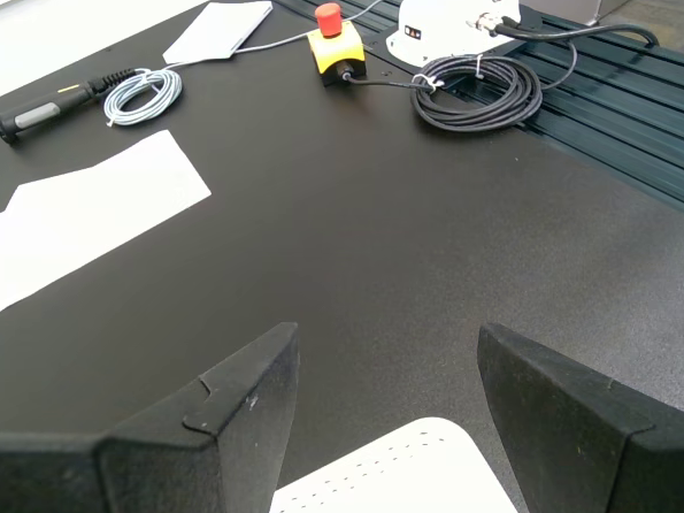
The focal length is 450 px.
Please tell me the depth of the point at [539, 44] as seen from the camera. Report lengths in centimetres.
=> around 69.5 centimetres
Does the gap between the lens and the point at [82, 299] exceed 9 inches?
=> yes
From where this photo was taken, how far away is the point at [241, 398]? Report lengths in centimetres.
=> around 6.8 centimetres
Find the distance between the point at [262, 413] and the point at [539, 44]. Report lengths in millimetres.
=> around 785 millimetres
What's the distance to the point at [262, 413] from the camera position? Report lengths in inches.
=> around 2.9 inches
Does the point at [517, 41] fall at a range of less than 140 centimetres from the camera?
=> yes
